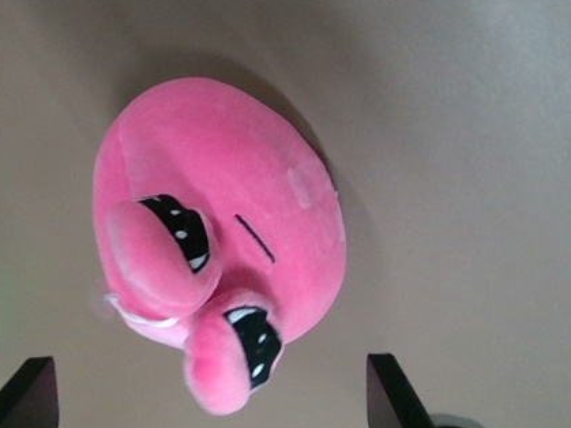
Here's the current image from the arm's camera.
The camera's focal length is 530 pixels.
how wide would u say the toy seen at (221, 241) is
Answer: 0.173 metres
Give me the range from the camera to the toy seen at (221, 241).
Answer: 0.274 metres
